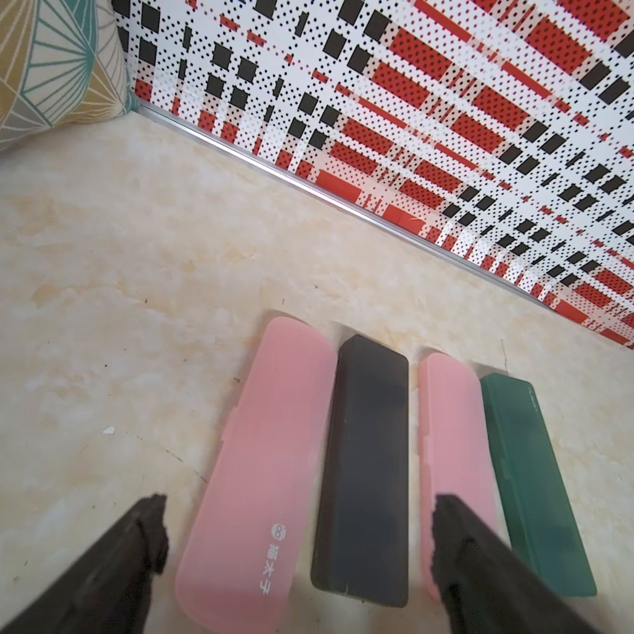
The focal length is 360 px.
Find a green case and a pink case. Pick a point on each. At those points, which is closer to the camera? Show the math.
Green case: at (546, 542), depth ≈ 33.1 cm
Pink case: at (240, 558), depth ≈ 24.1 cm
Comparison: 24.1 < 33.1
Closer: pink case
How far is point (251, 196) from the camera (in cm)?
41.0
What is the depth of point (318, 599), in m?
0.252
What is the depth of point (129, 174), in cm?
35.2
